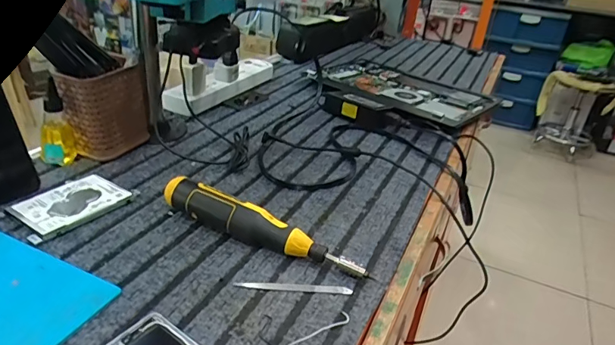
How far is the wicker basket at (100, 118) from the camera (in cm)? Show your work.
Edge pixels: (103, 74), (103, 162)
Physical size across the line of sight ~ 11.0 cm
Size in pixels = 162 - 74 = 88 px
Focal length ~ 450 px
Depth = focal length * physical size / size in pixels = 450 * 11.0 / 88 = 56.2 cm
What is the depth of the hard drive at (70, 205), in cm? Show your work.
Edge pixels: (5, 209), (136, 193)
Physical size across the line of sight ~ 13.6 cm
Size in pixels = sqrt((136 - 5)**2 + (209 - 193)**2) = 132 px
Depth = focal length * physical size / size in pixels = 450 * 13.6 / 132 = 46.4 cm
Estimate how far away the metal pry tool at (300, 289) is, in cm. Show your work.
Edge pixels: (233, 285), (352, 291)
Physical size across the line of sight ~ 10.5 cm
Size in pixels = sqrt((352 - 233)**2 + (291 - 285)**2) = 119 px
Depth = focal length * physical size / size in pixels = 450 * 10.5 / 119 = 39.7 cm
